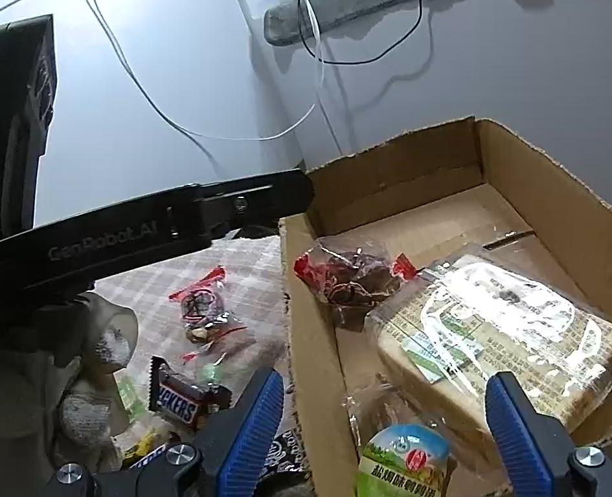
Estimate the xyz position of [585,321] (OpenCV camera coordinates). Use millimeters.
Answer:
(124, 32, 145)

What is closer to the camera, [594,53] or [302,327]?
[302,327]

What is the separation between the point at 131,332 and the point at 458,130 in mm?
272

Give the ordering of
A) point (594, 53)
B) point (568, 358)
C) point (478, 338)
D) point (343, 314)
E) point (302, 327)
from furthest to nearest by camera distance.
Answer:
point (594, 53) > point (343, 314) > point (302, 327) > point (478, 338) > point (568, 358)

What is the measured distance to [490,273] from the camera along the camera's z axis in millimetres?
186

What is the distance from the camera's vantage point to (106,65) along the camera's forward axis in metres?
0.466

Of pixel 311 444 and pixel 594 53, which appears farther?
pixel 594 53

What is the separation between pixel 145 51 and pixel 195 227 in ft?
1.772

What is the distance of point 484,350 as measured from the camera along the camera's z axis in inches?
6.24

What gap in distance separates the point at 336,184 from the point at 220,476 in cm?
26.8

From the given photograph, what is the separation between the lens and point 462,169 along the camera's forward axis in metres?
0.312

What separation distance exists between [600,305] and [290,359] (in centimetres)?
17.1

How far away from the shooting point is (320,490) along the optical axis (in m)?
0.122

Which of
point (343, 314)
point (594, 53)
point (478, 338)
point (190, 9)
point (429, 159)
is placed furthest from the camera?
point (190, 9)

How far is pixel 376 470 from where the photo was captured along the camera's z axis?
14.8 centimetres

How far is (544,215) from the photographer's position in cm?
22.9

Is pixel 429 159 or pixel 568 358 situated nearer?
pixel 568 358

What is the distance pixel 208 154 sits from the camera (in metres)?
0.636

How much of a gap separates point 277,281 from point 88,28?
0.450m

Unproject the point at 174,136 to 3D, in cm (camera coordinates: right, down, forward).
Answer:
(-20.8, -17.3, 58.0)

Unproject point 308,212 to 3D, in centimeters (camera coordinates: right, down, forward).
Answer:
(0.2, -2.9, 32.1)

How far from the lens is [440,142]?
301 millimetres

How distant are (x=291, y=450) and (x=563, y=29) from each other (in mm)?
593
